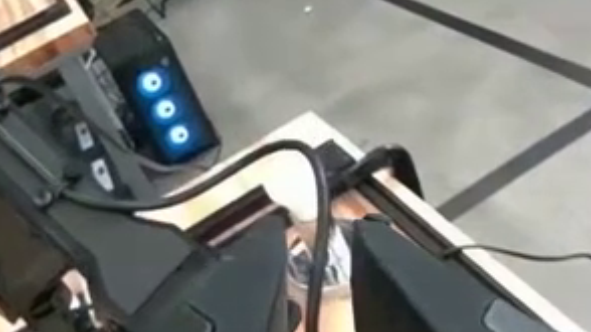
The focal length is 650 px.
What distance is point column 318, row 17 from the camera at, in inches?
It's about 122.8 in away.

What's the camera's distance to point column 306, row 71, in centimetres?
Its depth is about 276.2 cm.

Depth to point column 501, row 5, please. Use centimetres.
Estimated at 265.0 cm.

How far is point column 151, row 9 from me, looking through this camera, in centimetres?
I'd estimate 393.1 cm.

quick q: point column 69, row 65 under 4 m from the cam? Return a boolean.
true

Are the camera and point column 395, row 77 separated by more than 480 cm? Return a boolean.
false

